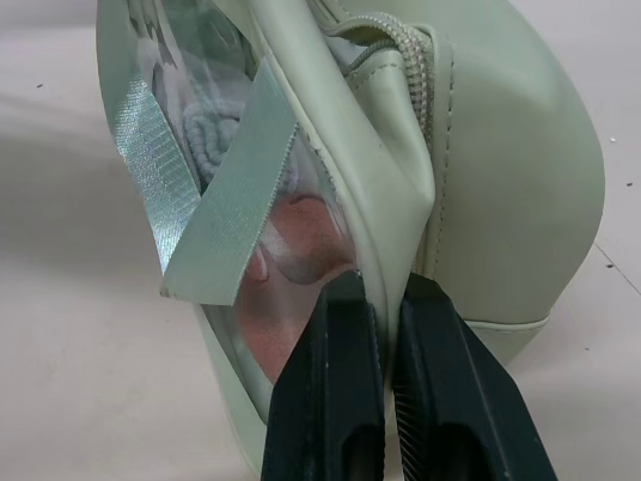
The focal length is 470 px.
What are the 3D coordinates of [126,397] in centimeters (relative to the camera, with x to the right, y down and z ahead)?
(-7.6, 6.1, 18.5)

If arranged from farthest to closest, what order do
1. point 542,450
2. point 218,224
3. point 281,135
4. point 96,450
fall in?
point 96,450, point 218,224, point 281,135, point 542,450

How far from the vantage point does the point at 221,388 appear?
0.619 ft

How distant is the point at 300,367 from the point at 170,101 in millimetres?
155

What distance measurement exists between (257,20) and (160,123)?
10.5cm

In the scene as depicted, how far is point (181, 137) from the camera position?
0.182m

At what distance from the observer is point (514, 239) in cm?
10.8

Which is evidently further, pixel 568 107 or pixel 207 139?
pixel 207 139

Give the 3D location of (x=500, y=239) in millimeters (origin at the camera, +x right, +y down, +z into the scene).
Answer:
(41, 0, 105)

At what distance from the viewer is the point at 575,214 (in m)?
0.108

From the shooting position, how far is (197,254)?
0.134m

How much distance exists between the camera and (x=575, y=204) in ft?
0.348

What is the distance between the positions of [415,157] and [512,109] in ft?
0.078

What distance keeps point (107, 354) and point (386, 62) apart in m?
0.168

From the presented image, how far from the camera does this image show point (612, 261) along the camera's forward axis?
0.239m

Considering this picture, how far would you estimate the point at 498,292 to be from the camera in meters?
0.113

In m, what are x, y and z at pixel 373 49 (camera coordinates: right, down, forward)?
(0.010, -0.037, 0.092)

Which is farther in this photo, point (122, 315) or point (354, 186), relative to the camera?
point (122, 315)

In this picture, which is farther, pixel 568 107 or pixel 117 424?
pixel 117 424

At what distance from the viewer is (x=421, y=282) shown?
7.9 centimetres

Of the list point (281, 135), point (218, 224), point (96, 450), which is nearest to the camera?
point (281, 135)

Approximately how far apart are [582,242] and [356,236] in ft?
0.231
